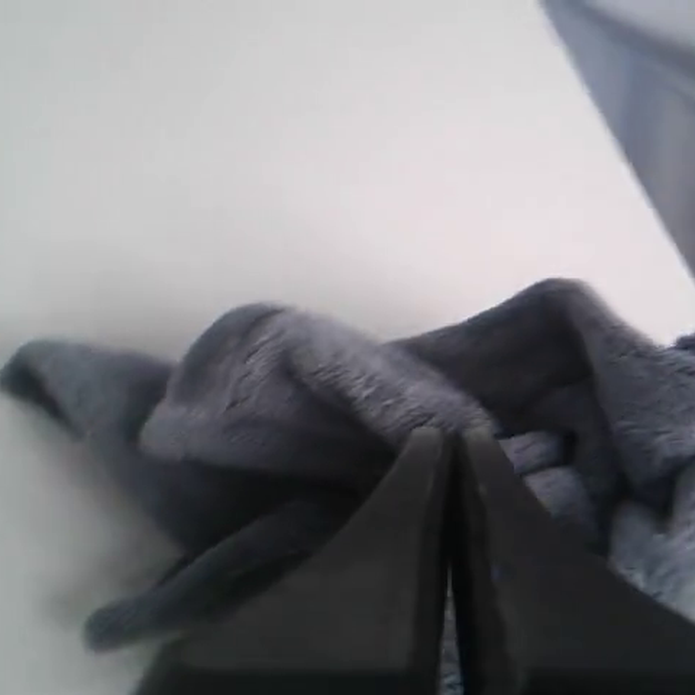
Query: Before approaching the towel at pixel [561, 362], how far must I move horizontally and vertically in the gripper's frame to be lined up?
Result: 4.2 cm to the right, then 3.1 cm down
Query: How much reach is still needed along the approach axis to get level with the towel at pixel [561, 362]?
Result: 13.3 cm
